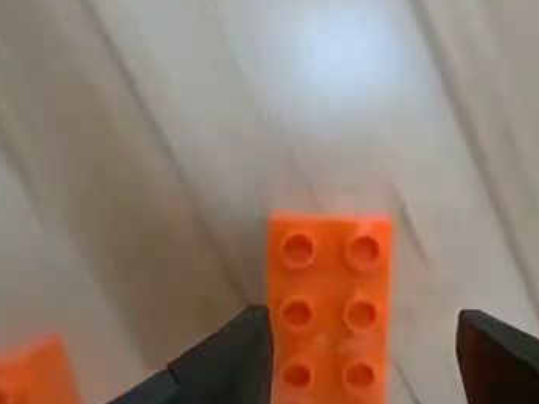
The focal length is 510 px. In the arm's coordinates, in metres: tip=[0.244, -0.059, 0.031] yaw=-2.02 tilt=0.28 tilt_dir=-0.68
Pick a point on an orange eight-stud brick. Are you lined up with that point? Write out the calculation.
Orange eight-stud brick: pixel (328, 333)
Going straight down, the gripper lands at: (367, 316)
Offset right in the picture: about -0.009 m
Offset up in the picture: about -0.004 m
Picture right, in the arm's axes = (cos(yaw), sin(yaw)) = (cos(-2.02), sin(-2.02)) = (-0.434, -0.901)
Picture up, in the arm's axes = (-sin(yaw), cos(yaw)) = (0.901, -0.434)
Move = offset right * picture right + offset up * picture up = -0.009 * (-0.434, -0.901) + (-0.004) * (0.901, -0.434) = (0.000, 0.010) m
Target = tip + move = (0.244, -0.059) + (0.000, 0.010) = (0.244, -0.049) m
Length of the move = sqrt(0.000^2 + 0.010^2) = 0.010 m
Lined up (within 0.02 m)? 0.010 < 0.02, so yes
